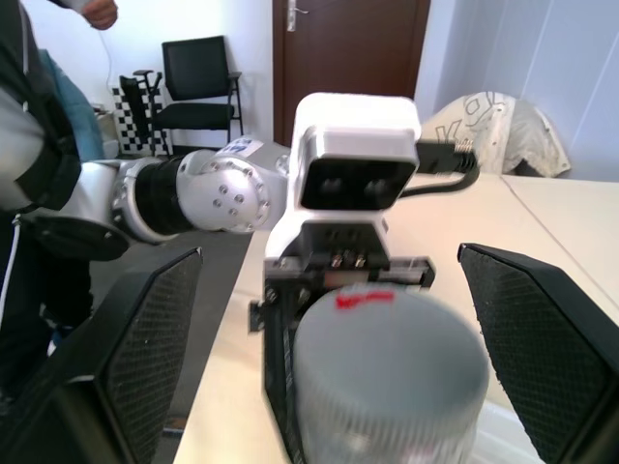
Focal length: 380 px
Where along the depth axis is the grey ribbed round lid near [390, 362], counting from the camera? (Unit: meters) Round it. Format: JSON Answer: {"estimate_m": 0.09}
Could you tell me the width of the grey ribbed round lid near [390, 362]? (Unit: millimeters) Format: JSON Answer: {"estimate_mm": 47}
